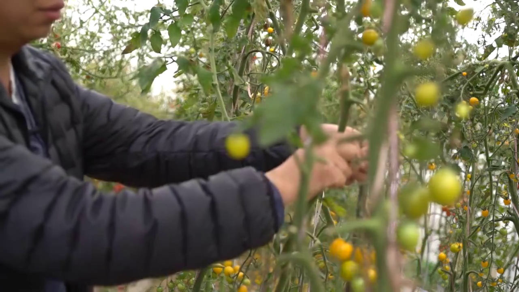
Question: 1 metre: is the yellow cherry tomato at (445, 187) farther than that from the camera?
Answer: No.

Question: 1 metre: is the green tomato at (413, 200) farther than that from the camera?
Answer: No.

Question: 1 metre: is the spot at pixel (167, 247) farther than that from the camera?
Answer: No.

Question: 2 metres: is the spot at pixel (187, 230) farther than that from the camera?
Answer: No.

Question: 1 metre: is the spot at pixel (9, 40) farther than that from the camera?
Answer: No.

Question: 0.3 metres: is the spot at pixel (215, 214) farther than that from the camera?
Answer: Yes.

